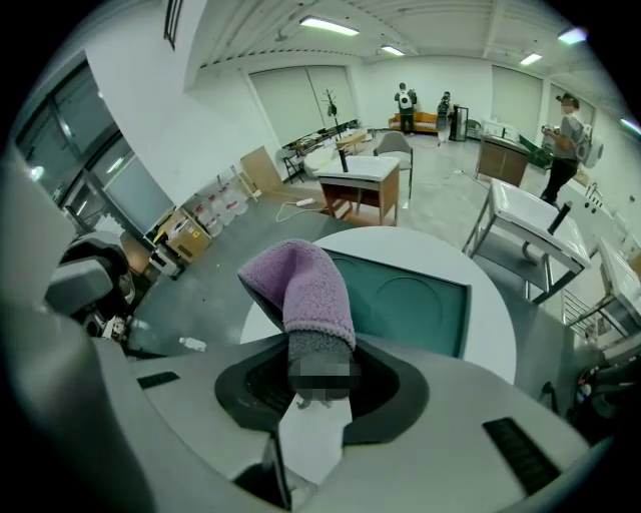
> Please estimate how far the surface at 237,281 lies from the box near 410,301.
Looks like 1.5 m.
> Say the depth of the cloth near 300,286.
Depth: 0.1 m.
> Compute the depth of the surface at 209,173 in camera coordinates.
2.1 m or so.
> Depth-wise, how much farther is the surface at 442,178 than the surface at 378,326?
My estimate is 1.7 m.
